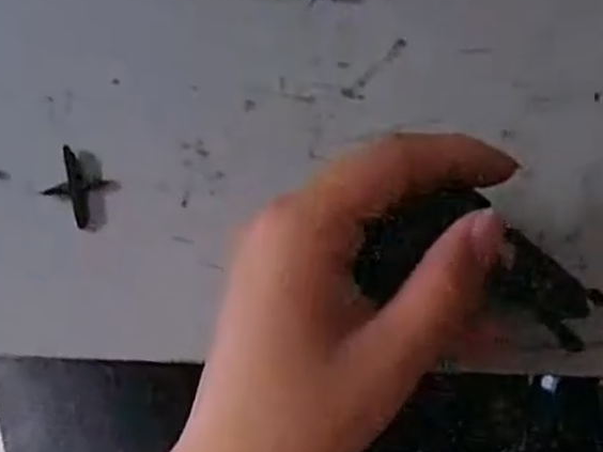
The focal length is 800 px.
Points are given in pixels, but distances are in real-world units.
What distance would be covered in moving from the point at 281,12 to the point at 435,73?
58mm

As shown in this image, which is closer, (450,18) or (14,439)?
(450,18)

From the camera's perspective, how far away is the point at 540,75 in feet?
0.93

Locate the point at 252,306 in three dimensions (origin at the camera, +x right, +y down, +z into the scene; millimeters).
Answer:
(-13, 22, 216)

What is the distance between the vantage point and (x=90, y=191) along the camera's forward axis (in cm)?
28.4

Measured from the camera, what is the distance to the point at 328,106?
0.925 ft

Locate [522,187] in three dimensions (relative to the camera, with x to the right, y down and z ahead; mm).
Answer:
(76, -13, 274)

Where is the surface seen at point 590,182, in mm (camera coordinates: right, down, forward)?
(101, -15, 275)

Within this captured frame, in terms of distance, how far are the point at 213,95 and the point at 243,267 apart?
0.09 m

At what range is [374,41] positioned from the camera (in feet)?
0.93

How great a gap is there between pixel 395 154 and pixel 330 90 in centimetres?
6.5

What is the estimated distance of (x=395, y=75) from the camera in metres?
0.28

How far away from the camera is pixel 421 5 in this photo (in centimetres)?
28.6

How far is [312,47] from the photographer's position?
0.935 feet

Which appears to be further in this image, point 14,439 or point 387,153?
point 14,439

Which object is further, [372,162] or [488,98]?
[488,98]

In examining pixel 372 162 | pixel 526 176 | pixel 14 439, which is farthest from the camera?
pixel 14 439

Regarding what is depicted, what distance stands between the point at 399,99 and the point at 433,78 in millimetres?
14

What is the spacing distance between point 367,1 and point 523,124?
69 mm

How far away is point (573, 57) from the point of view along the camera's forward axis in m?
0.28

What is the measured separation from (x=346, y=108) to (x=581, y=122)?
0.269ft

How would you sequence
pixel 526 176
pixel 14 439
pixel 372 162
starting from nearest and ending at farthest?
pixel 372 162 → pixel 526 176 → pixel 14 439

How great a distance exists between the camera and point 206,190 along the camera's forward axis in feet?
0.93
